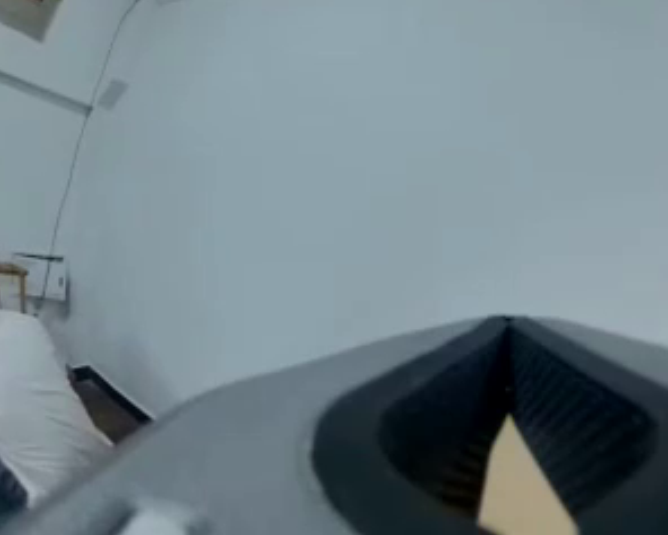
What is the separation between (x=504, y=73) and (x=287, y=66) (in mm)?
770

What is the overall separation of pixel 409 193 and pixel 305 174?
355mm

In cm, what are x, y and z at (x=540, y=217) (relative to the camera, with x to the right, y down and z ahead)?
(51.0, -10.3, 75.4)

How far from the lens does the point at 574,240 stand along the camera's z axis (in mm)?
716

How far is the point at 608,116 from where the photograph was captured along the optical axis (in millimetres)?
618

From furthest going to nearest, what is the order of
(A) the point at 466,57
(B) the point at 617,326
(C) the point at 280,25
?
1. (C) the point at 280,25
2. (A) the point at 466,57
3. (B) the point at 617,326

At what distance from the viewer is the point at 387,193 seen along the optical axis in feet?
3.171

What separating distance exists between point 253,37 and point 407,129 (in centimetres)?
79.9

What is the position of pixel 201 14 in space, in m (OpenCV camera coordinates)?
(-0.718, -1.076, 1.397)

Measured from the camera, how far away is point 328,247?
42.41 inches

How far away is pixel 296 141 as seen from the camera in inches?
44.00

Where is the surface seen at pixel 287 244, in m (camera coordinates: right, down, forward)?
(-0.145, -0.068, 1.153)

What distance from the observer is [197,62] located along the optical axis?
1.388 m

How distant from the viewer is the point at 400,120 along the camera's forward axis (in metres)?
0.927

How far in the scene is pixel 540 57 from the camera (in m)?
0.689

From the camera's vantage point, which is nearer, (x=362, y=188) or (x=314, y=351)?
(x=362, y=188)

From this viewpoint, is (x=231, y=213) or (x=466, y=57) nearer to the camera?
(x=466, y=57)

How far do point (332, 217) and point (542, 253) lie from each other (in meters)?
0.614

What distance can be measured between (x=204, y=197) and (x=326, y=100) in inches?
23.58

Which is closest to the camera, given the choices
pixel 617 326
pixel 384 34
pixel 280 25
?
pixel 617 326

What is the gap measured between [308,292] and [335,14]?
36.90 inches

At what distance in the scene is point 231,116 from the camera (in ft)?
4.172
